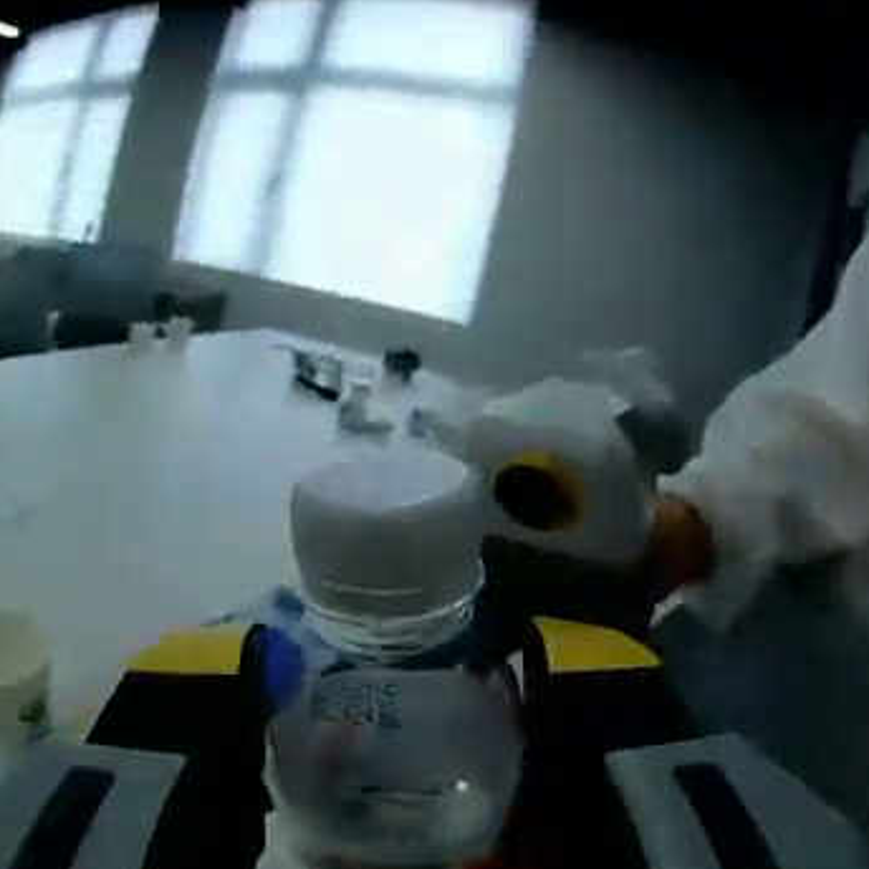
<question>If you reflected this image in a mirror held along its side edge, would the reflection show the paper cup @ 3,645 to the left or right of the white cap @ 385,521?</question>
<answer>right</answer>
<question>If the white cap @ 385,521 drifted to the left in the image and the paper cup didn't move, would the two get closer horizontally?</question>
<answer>yes</answer>
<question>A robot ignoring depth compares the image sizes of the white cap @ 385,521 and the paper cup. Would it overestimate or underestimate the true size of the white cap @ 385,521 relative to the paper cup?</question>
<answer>overestimate</answer>
